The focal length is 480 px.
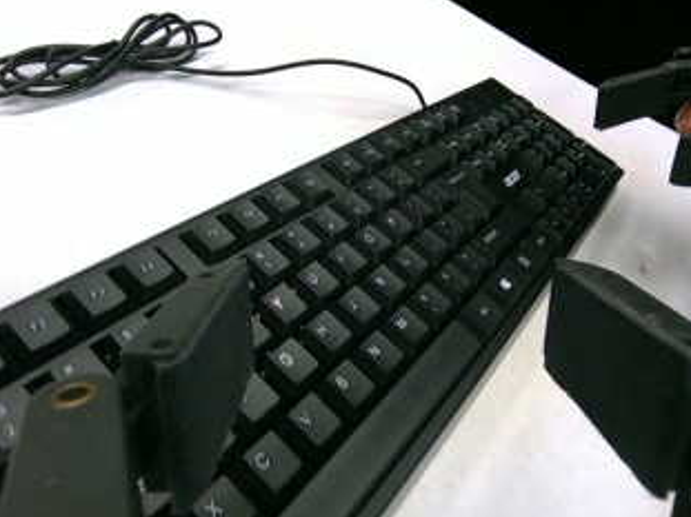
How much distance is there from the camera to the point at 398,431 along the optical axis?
0.543 feet

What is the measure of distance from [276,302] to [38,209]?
0.112 m

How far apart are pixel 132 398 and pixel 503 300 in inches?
7.21

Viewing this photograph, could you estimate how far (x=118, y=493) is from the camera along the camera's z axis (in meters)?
0.049

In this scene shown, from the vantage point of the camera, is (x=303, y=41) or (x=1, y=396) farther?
(x=303, y=41)

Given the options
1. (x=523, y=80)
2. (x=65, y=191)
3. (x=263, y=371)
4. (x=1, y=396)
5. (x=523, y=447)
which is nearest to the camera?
(x=1, y=396)

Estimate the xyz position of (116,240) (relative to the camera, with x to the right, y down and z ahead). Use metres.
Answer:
(-0.097, -0.008, 0.207)

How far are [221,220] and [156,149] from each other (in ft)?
0.249

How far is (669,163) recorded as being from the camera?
1.382 ft

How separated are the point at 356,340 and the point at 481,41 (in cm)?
40.6

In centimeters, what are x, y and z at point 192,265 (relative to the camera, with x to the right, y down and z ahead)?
(-5.8, 0.3, 18.5)

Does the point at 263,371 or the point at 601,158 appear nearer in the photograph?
the point at 263,371

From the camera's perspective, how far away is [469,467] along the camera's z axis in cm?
18.3

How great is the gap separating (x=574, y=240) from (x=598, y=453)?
122mm

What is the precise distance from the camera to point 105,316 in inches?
6.26

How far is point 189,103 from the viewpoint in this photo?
28.2cm

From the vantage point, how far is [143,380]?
67mm

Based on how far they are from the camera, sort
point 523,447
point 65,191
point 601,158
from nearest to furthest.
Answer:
1. point 523,447
2. point 65,191
3. point 601,158

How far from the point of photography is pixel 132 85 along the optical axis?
27.8 cm

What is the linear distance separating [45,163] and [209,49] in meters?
0.147

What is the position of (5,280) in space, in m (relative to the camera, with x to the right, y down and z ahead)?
(-0.125, 0.008, 0.181)

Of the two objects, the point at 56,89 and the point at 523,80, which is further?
the point at 523,80

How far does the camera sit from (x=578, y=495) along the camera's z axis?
187 mm
